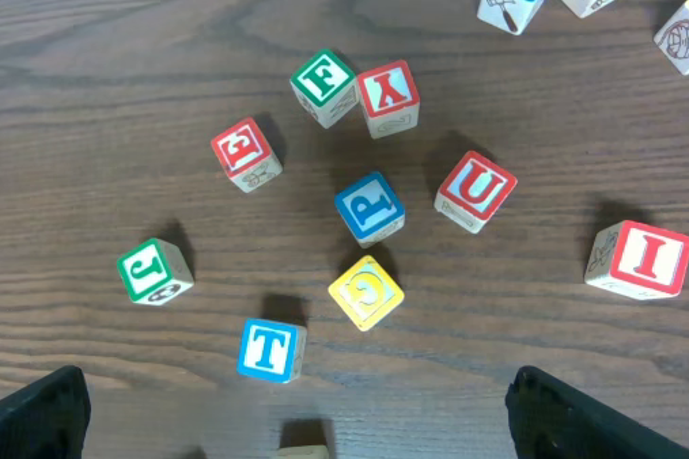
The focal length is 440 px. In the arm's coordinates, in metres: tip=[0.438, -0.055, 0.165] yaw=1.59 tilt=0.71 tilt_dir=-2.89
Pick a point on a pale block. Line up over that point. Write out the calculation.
Pale block: pixel (639, 255)
Going straight down, the gripper lands at: (349, 361)
Gap right in the picture ≈ 0.142 m
Gap up in the picture ≈ 0.051 m
Picture right, in the arm's axes = (cos(yaw), sin(yaw)) = (cos(1.59), sin(1.59)) = (-0.019, 1.000)
Picture up, in the arm's axes = (-sin(yaw), cos(yaw)) = (-1.000, -0.019)
Move = gap right * picture right + gap up * picture up = 0.142 * (-0.019, 1.000) + 0.051 * (-1.000, -0.019) = (-0.054, 0.141) m
New position = tip + move = (0.438, -0.055) + (-0.054, 0.141) = (0.384, 0.086) m
Distance to move = sqrt((-0.054)^2 + 0.141^2) = 0.151 m
Lined up already (within 0.02 m)? 0.151 >= 0.02, so no
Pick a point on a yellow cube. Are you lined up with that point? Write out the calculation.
Yellow cube: pixel (367, 295)
Going straight down, the gripper lands at: (349, 361)
Gap right in the picture ≈ 0.013 m
Gap up in the picture ≈ 0.035 m
Picture right, in the arm's axes = (cos(yaw), sin(yaw)) = (cos(1.59), sin(1.59)) = (-0.019, 1.000)
Picture up, in the arm's axes = (-sin(yaw), cos(yaw)) = (-1.000, -0.019)
Move = gap right * picture right + gap up * picture up = 0.013 * (-0.019, 1.000) + 0.035 * (-1.000, -0.019) = (-0.035, 0.012) m
New position = tip + move = (0.438, -0.055) + (-0.035, 0.012) = (0.403, -0.043) m
Distance to move = sqrt((-0.035)^2 + 0.012^2) = 0.037 m
Lined up (within 0.02 m)? 0.037 >= 0.02, so no
